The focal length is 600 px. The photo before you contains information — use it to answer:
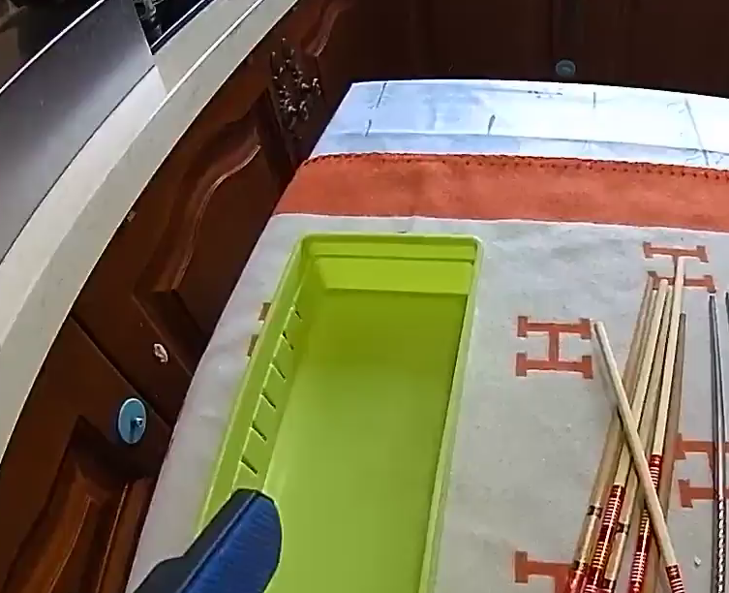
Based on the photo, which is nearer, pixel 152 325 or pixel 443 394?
pixel 443 394

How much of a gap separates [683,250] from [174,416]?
44.9 centimetres

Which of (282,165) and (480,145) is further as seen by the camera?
(282,165)

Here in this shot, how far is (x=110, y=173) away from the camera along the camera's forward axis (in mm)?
400

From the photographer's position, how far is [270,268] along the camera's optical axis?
434mm

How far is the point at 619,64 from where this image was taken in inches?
37.20

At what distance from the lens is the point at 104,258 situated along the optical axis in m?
0.428

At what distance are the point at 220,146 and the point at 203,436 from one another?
0.328m

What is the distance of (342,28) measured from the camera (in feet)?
2.738

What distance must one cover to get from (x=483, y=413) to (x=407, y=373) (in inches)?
2.07

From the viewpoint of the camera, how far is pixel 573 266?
37.7cm

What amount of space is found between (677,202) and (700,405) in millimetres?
175

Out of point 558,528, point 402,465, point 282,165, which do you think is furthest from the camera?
point 282,165

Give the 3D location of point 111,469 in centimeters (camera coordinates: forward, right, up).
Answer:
(44.5, -21.4, -13.3)

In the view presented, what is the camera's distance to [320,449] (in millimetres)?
330

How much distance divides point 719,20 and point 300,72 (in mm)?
710

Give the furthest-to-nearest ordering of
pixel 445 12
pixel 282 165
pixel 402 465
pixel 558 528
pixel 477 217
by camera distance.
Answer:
pixel 445 12, pixel 282 165, pixel 477 217, pixel 402 465, pixel 558 528

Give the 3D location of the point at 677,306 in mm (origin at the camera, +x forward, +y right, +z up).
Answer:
(333, 192, -5)

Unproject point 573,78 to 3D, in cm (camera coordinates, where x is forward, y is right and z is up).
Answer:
(99.1, 36.3, 40.7)

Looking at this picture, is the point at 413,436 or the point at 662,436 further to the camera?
the point at 413,436

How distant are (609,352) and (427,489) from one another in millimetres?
131

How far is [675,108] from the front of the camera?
48.2cm

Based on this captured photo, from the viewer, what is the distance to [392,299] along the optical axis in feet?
1.273
